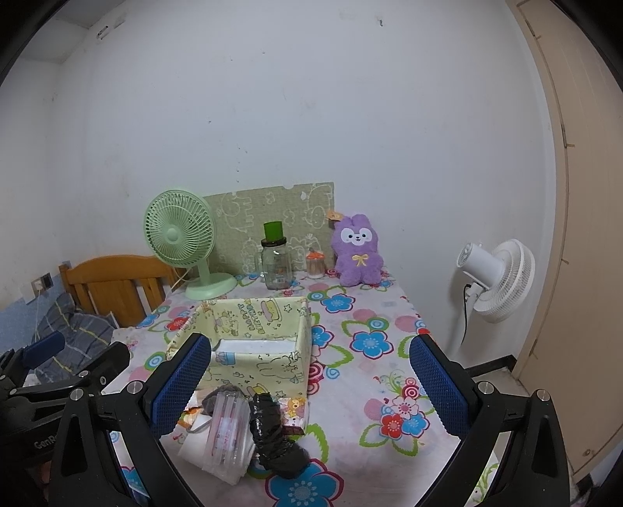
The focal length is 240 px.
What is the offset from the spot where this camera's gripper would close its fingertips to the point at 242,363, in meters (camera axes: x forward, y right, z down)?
(0.152, -0.087, 0.086)

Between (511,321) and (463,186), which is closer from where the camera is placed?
(463,186)

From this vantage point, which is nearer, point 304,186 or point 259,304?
point 259,304

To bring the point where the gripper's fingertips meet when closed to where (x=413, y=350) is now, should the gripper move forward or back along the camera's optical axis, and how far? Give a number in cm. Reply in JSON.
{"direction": "back", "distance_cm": 2.6}

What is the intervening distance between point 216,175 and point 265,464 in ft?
2.573

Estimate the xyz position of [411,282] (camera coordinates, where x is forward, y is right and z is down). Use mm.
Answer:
(826, 375, 54)

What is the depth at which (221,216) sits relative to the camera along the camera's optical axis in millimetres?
767

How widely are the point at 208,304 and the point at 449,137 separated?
886mm

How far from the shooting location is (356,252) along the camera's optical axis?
662 mm

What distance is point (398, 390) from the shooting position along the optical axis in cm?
30.9

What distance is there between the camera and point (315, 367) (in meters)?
0.383

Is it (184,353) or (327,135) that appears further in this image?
(327,135)

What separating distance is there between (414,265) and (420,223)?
15.3cm

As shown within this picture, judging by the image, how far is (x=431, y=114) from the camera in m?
0.619

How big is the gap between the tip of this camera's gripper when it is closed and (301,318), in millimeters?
228

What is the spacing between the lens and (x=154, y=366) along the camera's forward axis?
0.381 m

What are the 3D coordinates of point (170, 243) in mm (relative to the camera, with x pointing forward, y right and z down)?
(549, -362, -63)

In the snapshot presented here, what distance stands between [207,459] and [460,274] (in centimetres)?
96.2

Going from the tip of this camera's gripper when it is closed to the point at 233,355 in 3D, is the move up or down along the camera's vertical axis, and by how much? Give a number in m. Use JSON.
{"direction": "down", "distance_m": 0.075}

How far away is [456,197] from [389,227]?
0.285m

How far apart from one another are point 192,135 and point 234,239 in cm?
40.8

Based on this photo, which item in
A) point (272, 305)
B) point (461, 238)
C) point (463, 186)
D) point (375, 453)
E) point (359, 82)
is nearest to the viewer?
point (375, 453)

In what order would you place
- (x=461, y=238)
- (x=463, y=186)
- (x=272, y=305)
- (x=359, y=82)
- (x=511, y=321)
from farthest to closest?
(x=511, y=321) → (x=461, y=238) → (x=463, y=186) → (x=359, y=82) → (x=272, y=305)

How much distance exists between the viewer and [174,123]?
2.112 ft

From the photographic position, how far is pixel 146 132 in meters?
0.647

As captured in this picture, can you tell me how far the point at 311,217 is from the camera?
0.762 metres

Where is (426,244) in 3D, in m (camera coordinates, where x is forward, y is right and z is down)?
(0.777, 0.412, -0.082)
